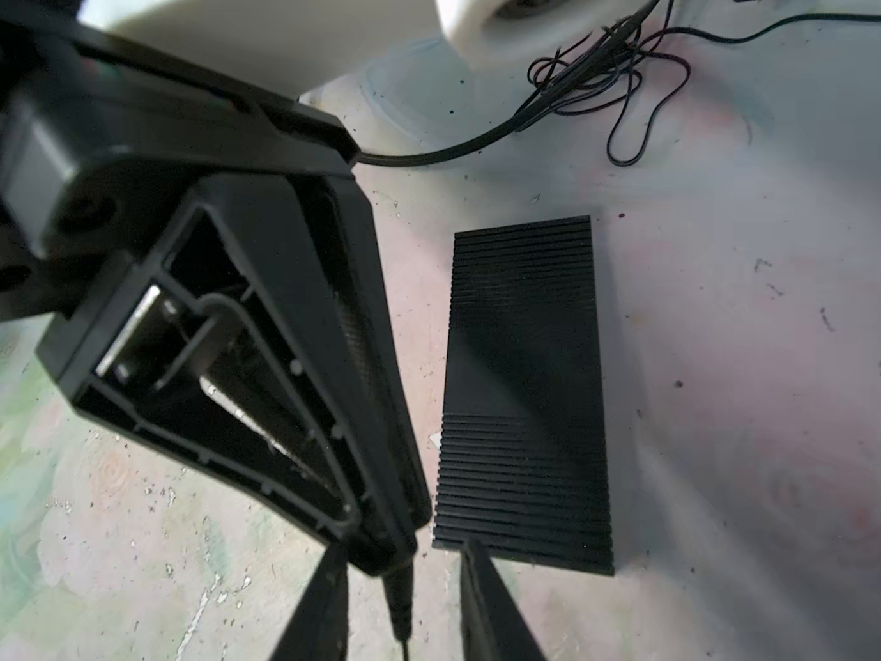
Would a rightward sideways sweep of the gripper, in the camera's view, be the direction that could clip the ribbed black switch at (522, 393)? Answer in JSON. Answer: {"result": "yes"}
Would it be incorrect to say the ribbed black switch at (522, 393) sits farther from the lens than the plug at (400, 599)? Answer in JSON. Answer: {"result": "no"}
Were the ribbed black switch at (522, 393) moved across to the gripper's other side, would it appear right of the gripper in the image? Answer in JSON. Answer: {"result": "no"}
